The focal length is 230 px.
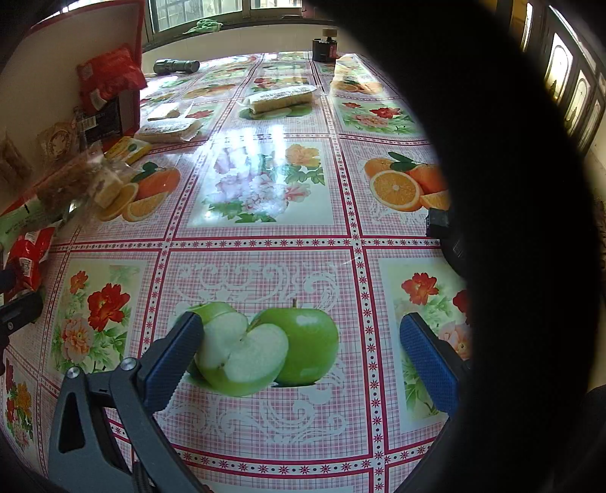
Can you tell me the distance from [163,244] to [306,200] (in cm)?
10.1

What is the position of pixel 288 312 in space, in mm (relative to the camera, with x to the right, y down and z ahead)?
(-6, 31, 114)

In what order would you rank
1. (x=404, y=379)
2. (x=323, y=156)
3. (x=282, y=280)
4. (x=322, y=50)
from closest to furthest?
(x=404, y=379) → (x=282, y=280) → (x=323, y=156) → (x=322, y=50)

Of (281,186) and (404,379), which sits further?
(281,186)

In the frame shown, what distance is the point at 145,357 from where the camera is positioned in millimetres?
65

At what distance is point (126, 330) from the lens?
104 mm

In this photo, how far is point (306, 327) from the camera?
0.110 meters

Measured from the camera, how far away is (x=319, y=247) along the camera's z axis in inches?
5.33

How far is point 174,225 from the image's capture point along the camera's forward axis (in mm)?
144

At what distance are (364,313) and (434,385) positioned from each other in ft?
0.179

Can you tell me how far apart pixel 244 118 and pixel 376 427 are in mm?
290

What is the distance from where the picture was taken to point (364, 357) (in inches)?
4.00

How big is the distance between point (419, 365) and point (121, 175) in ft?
0.936

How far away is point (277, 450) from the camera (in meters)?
0.076

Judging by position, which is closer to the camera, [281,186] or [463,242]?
[463,242]

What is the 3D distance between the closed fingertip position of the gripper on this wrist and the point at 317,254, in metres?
0.036

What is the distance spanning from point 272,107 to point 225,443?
0.296 m

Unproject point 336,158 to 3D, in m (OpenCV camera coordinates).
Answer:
(0.030, -0.077, 0.183)

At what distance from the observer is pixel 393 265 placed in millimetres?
129

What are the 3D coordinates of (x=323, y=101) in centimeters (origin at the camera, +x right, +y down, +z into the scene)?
(2.8, -18.8, 25.2)

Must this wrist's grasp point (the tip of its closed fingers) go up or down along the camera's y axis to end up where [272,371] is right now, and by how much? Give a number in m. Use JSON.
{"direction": "down", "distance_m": 0.020}

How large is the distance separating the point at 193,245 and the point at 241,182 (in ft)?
0.199

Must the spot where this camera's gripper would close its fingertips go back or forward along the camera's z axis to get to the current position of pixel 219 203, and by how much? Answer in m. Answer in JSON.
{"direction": "forward", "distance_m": 0.024}

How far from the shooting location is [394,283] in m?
0.123

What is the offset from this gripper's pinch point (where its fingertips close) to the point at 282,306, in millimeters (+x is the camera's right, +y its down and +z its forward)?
(-10, -8, -13)

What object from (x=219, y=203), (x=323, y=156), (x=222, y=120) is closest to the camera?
(x=219, y=203)

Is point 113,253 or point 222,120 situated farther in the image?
point 222,120
